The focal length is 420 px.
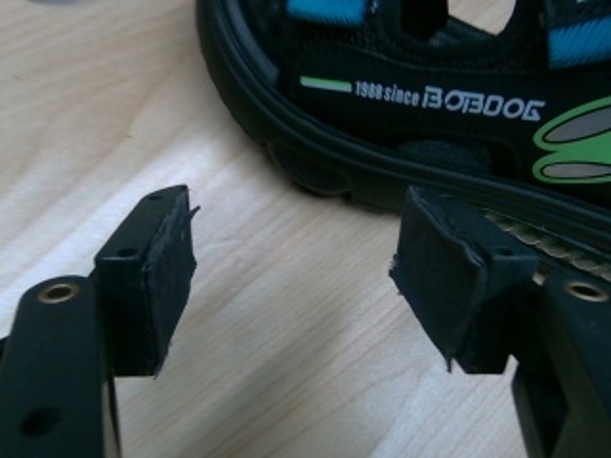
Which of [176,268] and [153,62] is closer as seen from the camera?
[176,268]

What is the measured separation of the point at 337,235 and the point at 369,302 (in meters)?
0.023

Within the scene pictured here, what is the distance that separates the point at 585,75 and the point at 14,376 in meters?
0.123

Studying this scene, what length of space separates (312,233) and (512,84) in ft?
0.220

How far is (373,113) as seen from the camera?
11.5 cm

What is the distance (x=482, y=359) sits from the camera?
7.8 centimetres

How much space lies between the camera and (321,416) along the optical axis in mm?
112

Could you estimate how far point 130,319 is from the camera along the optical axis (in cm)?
7.1

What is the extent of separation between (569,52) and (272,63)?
7.3cm

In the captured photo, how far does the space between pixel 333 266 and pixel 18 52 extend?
0.444 ft

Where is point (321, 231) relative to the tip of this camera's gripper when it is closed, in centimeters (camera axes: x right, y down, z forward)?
(1.0, 0.5, 2.7)

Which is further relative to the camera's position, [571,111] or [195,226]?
[195,226]

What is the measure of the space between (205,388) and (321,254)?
0.171ft

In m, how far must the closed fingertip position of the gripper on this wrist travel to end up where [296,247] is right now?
0.025

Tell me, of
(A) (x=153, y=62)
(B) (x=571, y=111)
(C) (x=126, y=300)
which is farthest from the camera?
(A) (x=153, y=62)

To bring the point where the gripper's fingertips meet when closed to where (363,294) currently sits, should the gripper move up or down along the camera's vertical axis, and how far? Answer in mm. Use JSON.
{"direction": "down", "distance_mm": 25}

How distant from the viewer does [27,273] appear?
0.361ft

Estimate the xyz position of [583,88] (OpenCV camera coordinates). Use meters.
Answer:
(0.063, -0.032, 0.100)

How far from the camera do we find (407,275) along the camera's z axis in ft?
0.318

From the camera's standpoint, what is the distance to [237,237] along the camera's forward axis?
0.420ft

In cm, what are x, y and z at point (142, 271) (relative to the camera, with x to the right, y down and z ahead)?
(-2.8, 0.7, 6.8)

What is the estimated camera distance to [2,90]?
5.22 inches

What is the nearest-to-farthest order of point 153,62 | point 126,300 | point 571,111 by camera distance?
point 126,300
point 571,111
point 153,62

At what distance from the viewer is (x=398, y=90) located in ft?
0.359

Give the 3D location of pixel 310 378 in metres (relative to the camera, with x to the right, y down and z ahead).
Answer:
(0.001, 0.041, 0.115)

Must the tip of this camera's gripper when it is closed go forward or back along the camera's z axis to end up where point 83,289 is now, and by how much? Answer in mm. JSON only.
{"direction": "back", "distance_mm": 43}

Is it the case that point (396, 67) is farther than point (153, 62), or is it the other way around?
point (153, 62)
